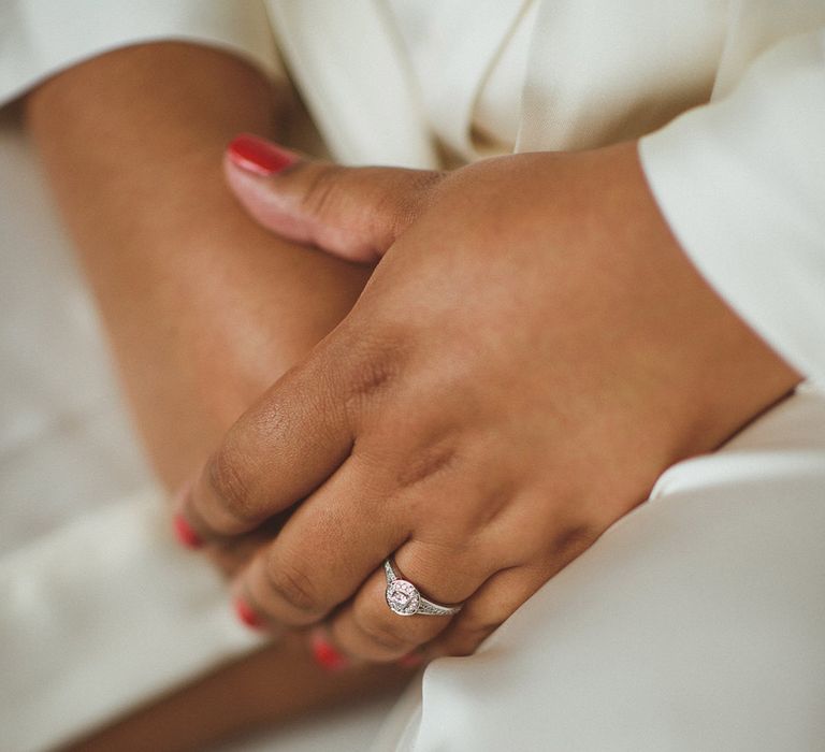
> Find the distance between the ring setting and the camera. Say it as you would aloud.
two hundred fifty-nine millimetres
